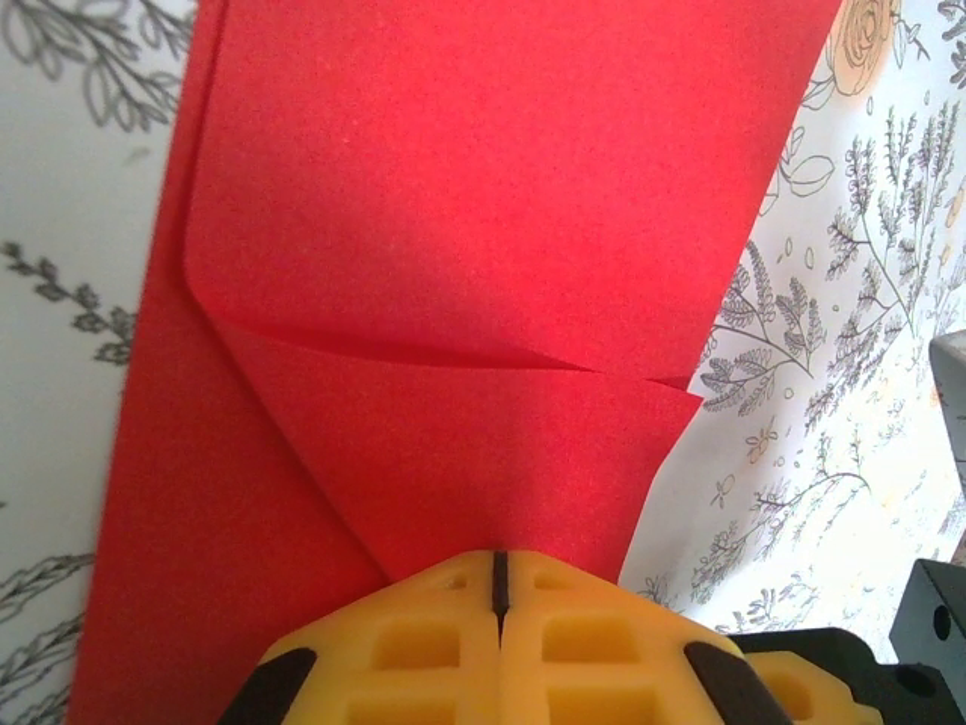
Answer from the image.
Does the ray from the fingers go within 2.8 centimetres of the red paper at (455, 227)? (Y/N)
N

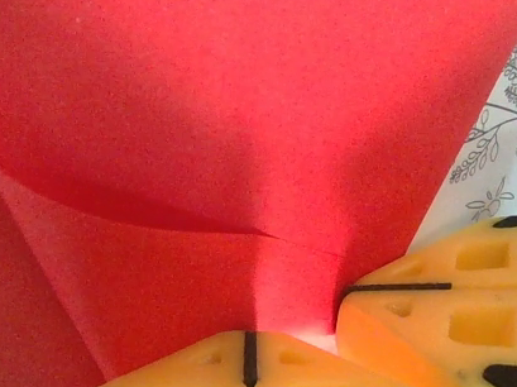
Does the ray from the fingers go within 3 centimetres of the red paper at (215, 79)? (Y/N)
N

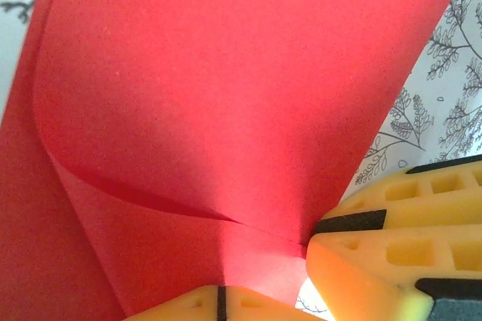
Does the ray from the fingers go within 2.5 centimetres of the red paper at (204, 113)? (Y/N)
N

